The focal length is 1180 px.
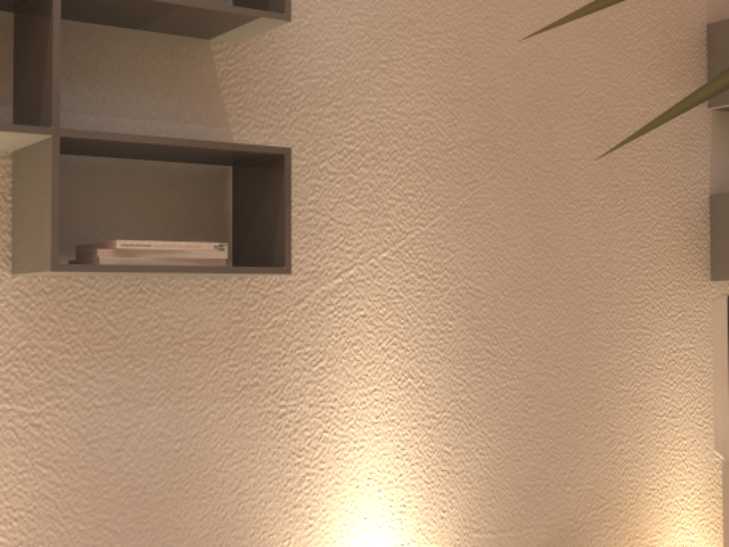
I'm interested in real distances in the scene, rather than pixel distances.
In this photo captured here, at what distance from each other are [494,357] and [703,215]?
2.95 feet

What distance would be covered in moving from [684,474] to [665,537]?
0.19 m

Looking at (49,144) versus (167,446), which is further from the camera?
(167,446)

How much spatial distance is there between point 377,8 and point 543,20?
536mm

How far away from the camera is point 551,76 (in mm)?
3182

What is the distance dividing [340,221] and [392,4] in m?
0.56

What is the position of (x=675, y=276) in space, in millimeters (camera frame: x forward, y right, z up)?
(3416, 917, -10)

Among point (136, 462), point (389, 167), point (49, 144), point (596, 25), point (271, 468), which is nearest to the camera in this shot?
point (49, 144)

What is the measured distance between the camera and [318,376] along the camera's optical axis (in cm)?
278

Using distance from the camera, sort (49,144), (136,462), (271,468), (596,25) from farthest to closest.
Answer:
(596,25), (271,468), (136,462), (49,144)

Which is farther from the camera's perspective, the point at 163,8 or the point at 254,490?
the point at 254,490

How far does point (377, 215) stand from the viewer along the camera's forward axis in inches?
113

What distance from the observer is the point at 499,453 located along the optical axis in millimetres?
3053

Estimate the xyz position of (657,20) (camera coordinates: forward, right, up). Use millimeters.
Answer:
(3407, 866, 748)

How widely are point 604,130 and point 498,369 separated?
766 millimetres

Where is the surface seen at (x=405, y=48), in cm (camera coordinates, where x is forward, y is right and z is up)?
(293, 10, 56)

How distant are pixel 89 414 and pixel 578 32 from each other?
1681 millimetres

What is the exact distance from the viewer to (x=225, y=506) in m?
2.65

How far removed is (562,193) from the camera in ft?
10.5

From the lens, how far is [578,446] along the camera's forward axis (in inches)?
126

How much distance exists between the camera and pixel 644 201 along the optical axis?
3358 mm

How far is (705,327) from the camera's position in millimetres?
3479

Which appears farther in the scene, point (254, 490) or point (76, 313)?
point (254, 490)
